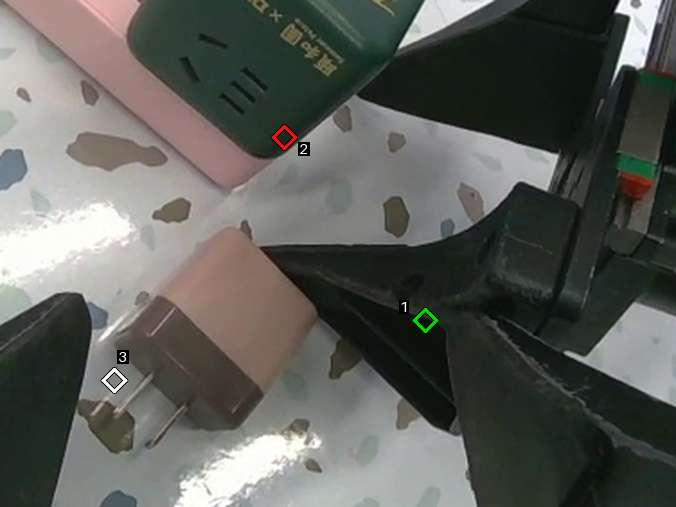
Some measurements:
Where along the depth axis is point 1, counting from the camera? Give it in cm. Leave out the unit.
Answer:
19.4
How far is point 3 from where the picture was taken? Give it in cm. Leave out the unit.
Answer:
20.3
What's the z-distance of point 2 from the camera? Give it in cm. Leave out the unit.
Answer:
19.1
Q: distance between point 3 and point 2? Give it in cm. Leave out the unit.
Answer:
8.6
